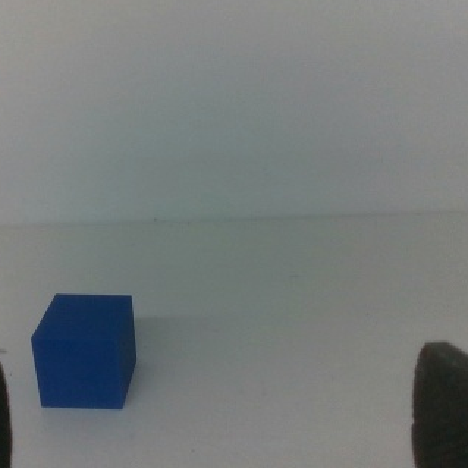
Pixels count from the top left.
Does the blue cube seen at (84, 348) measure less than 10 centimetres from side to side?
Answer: Yes.
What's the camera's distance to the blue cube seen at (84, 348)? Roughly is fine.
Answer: 38 centimetres.
